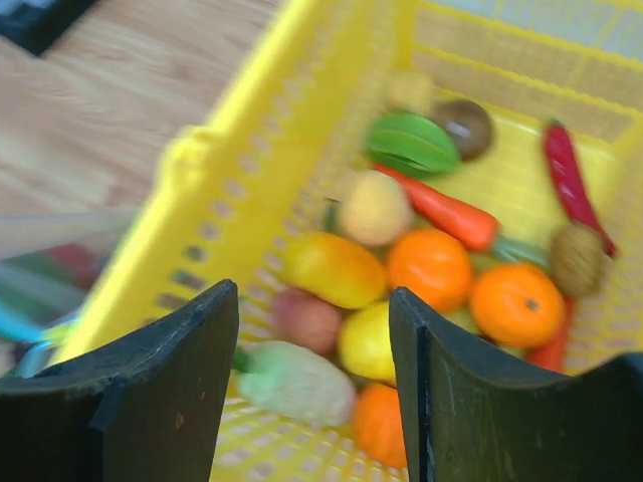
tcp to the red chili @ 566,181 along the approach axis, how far 24.0 centimeters
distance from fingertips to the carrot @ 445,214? 29.2 centimeters
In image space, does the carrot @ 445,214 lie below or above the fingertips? Above
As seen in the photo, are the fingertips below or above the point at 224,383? Above
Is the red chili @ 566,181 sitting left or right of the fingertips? Right
